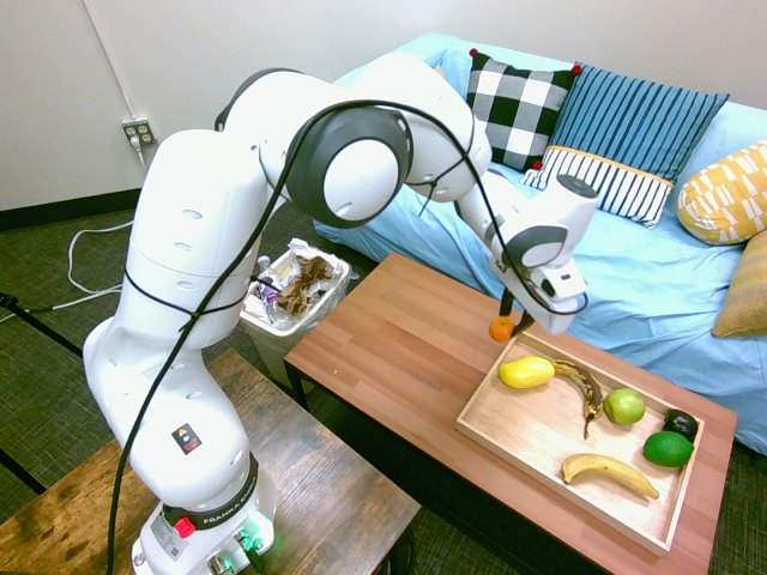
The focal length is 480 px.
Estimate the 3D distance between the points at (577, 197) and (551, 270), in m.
0.140
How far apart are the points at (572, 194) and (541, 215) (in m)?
0.056
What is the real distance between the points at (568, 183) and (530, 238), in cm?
11.0
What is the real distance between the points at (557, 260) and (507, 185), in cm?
15.2
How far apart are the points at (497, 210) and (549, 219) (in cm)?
7.7
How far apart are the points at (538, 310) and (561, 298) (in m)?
0.074
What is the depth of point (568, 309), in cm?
82.4
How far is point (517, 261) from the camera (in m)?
0.732
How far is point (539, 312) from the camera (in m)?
0.869
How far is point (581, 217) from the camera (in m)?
0.741
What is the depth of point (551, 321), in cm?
84.4
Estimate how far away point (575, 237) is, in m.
0.770
